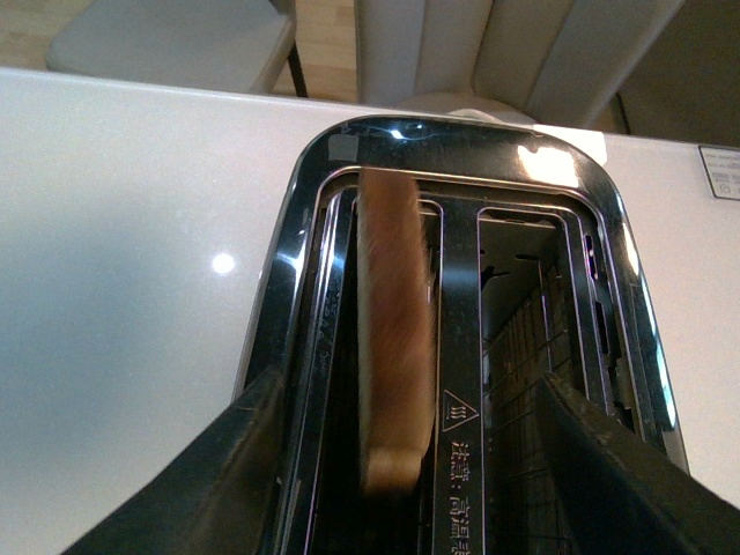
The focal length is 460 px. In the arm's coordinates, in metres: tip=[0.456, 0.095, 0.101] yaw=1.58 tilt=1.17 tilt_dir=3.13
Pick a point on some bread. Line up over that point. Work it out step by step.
Bread: at (391, 335)
Going straight down, the gripper lands at: (400, 406)
Error right in the image ≈ -0.003 m
Error up in the image ≈ 0.017 m
Image right, in the arm's axes = (cos(yaw), sin(yaw)) = (cos(1.58), sin(1.58)) = (-0.009, 1.000)
Image up, in the arm's axes = (-sin(yaw), cos(yaw)) = (-1.000, -0.009)
Move = error right * image right + error up * image up = -0.003 * (-0.009, 1.000) + 0.017 * (-1.000, -0.009) = (-0.017, -0.003) m
New position = tip + move = (0.456, 0.095) + (-0.017, -0.003) = (0.439, 0.092) m
Distance to move = sqrt((-0.017)^2 + (-0.003)^2) = 0.017 m
Already lined up (within 0.02 m)? 0.017 < 0.02, so yes
